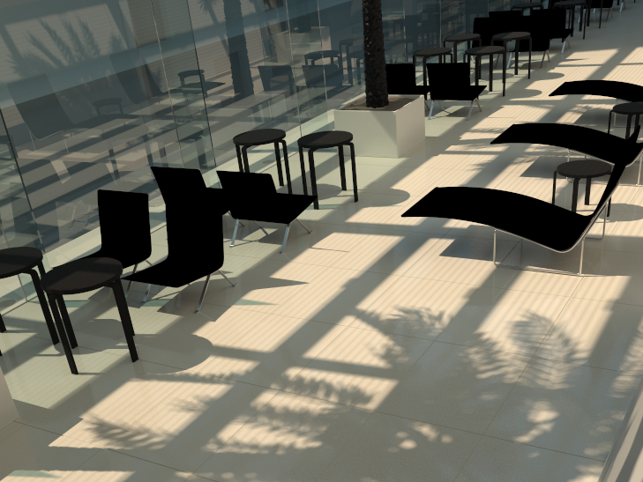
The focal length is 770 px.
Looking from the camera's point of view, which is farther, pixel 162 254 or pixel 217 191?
pixel 217 191

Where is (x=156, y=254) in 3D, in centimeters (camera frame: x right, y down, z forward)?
(-189, 16, 897)

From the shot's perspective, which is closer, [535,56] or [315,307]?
[315,307]

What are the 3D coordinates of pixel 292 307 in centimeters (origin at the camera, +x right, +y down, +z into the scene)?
(-27, 62, 728)

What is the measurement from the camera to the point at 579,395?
5.42 m

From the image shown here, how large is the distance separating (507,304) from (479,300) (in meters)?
0.26

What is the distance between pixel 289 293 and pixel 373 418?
2390 mm

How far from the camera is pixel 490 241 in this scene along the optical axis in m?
8.30

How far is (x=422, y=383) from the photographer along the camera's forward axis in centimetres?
578

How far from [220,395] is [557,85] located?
35.9 feet

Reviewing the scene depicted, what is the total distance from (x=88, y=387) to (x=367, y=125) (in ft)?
21.7

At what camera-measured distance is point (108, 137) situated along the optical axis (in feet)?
29.4

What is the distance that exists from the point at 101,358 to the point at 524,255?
4.22 meters

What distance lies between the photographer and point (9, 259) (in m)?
7.01

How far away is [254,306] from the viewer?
7.39 meters

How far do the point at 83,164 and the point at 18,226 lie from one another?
50.4 inches

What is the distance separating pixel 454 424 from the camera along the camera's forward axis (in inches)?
206

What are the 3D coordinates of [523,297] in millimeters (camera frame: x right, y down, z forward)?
(1817, 505, 6980)

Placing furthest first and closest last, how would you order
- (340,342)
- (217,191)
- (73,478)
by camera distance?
(217,191) → (340,342) → (73,478)

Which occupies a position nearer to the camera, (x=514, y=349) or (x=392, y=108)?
(x=514, y=349)

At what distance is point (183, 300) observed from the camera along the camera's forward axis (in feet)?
25.2

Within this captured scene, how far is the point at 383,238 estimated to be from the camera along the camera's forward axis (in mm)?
8692

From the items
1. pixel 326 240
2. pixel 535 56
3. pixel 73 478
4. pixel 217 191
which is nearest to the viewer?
pixel 73 478
